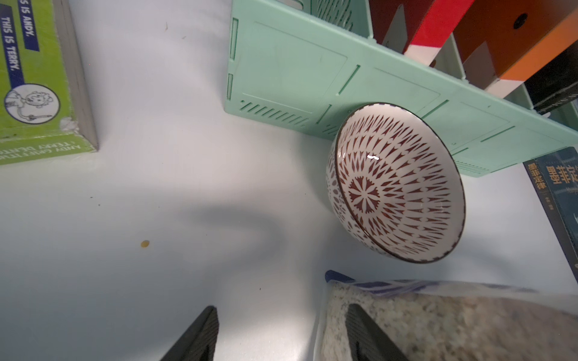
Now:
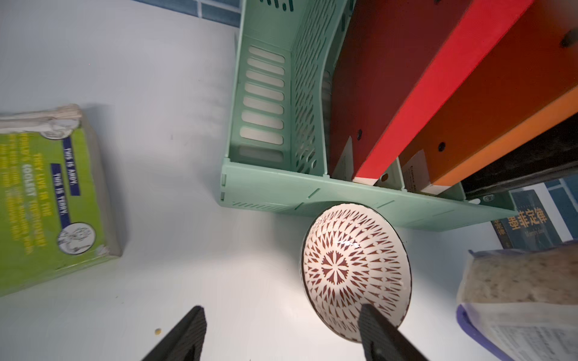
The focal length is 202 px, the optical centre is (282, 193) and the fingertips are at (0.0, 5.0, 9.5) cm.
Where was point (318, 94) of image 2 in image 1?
out of view
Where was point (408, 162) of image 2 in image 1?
[465, 61]
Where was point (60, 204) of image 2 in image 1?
[10, 56]
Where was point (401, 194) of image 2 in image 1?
[461, 85]
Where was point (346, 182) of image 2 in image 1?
[397, 53]
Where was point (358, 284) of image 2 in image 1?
[391, 216]
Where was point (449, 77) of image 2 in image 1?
out of view
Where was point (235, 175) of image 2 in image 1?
[250, 27]
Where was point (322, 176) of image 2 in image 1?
[367, 39]
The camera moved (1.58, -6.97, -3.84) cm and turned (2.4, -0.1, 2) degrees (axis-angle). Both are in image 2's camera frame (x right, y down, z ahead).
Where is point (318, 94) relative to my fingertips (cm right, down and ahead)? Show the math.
Same point in image 1: out of view, so can't triangulate
Depth by eye: about 19.5 cm
Right of the camera: about 3.4 cm
Down from the camera: about -8.9 cm
From the fingertips = (right, down, depth) - fingertips = (3.4, -8.9, 19.5) - (0.0, 5.0, 9.5) = (3.4, -13.9, 10.0) cm
If I closed now, would that point be between the fingertips? no
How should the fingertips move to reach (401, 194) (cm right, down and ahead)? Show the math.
Same point in image 1: (461, 85)
Lens distortion: small
Without the rotation = (461, 85) rotated by (-2.4, 0.1, -2) degrees = (454, 89)
Parallax in y = 89 - 194 = -105 px
Pixels from centre = 89 - 193 = -104 px
Depth = (focal length * move down - pixels from centre * move ahead) / parallax = (202 * (-6.97) - (-104) * (-3.84)) / (-105) = (-1407.94 - 399.36) / (-105) = -1807.3 / (-105) = 17.2 cm
Right of the camera = (x - centre x) * depth / focal length = (401 - 282) * 17.2 / 202 = 10.1 cm
Down from the camera = (y - centre y) * depth / focal length = (194 - 193) * 17.2 / 202 = 0.1 cm
From the fingertips = (right, down, depth) - fingertips = (10.1, 0.1, 17.2) - (0.0, 5.0, 9.5) = (10.1, -4.9, 7.7) cm
If I closed now, would that point be between the fingertips? no
